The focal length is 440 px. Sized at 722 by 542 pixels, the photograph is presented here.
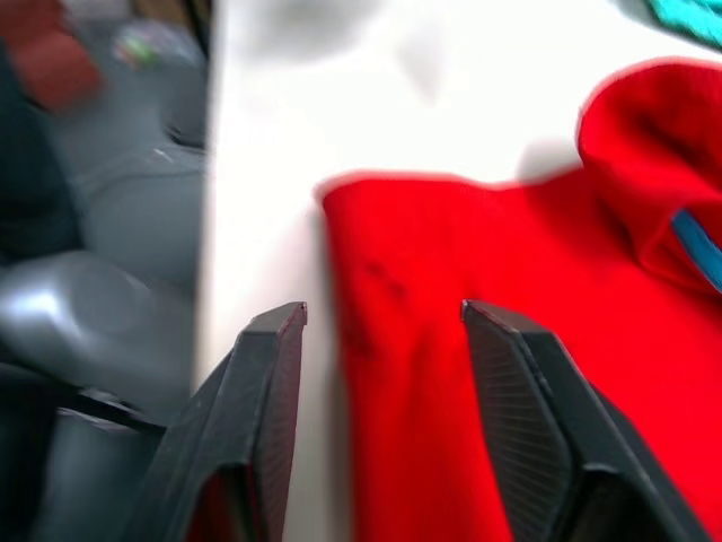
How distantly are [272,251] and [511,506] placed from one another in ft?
0.398

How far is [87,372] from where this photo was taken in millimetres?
295

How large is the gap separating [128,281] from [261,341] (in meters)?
0.292

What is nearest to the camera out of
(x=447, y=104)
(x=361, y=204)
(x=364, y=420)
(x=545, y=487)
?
(x=545, y=487)

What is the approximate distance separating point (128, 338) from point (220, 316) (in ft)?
0.638

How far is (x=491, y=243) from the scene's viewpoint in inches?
6.19

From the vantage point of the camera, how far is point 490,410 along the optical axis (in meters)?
0.084

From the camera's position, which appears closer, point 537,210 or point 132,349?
point 537,210

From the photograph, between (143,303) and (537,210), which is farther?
(143,303)

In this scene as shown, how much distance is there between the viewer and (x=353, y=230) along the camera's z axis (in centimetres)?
15.7

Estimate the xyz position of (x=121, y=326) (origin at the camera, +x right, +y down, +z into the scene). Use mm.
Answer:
(-165, 40, 305)

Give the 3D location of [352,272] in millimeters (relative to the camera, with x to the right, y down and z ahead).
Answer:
(-2, 1, 148)

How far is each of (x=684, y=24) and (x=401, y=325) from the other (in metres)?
0.281

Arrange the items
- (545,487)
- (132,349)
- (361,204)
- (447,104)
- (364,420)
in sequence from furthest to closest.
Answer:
(132,349)
(447,104)
(361,204)
(364,420)
(545,487)

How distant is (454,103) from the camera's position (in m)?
0.226

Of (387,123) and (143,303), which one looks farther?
(143,303)

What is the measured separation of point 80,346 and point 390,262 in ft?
0.785

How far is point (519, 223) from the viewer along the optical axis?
165 mm

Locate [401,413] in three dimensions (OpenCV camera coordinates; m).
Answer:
(0.011, 0.039, 0.120)

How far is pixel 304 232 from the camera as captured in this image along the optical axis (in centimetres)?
17.3

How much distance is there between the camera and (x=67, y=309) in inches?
11.06

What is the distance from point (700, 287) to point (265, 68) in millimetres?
230

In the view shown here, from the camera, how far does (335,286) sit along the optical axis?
0.155 metres
